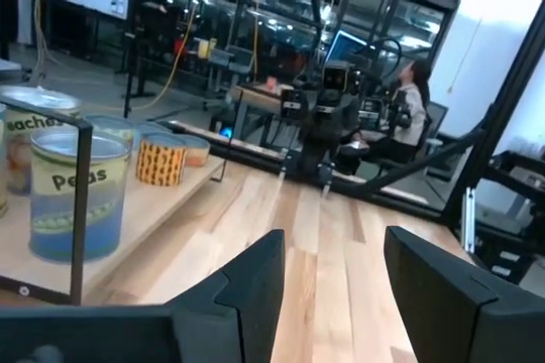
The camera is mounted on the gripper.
* **the shelf board @ column 8, row 260 L/R of the jaws:** Left
* **remaining fingertip advance to the can @ column 52, row 140:** 15.1 cm
* **jaw tips to the shelf board @ column 8, row 260 forward along the gripper's pointing direction:** 12.3 cm
* **planar fingertip move to the can @ column 52, row 140:** Left 20.6 cm, then up 0.2 cm
